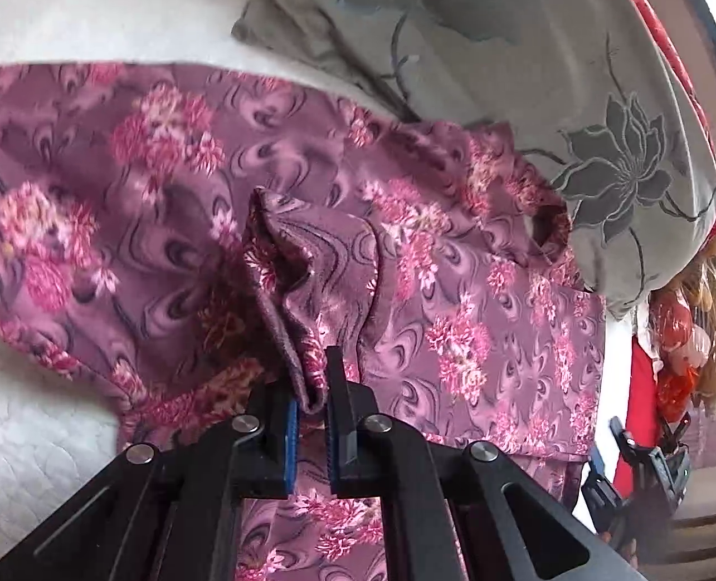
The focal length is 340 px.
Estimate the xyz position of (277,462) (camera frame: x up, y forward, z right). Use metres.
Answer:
(-0.040, 0.070, -0.017)

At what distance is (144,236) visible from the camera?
136 mm

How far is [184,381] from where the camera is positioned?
0.138 meters

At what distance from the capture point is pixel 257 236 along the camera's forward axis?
11.9cm

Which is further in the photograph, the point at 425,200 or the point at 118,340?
the point at 425,200

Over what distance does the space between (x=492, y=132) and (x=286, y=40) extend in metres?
0.165

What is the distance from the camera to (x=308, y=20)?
17.6 cm

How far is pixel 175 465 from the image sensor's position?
0.207 feet

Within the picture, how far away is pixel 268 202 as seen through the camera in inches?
4.83

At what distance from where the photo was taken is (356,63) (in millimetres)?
197

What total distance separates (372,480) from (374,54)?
23.5cm

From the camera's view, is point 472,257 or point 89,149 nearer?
point 89,149

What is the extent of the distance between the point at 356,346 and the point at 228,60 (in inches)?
7.36

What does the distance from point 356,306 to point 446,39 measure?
0.202 metres

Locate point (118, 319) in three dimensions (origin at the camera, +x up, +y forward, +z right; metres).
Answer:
(-0.015, 0.124, -0.104)

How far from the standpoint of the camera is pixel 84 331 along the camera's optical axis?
0.114m
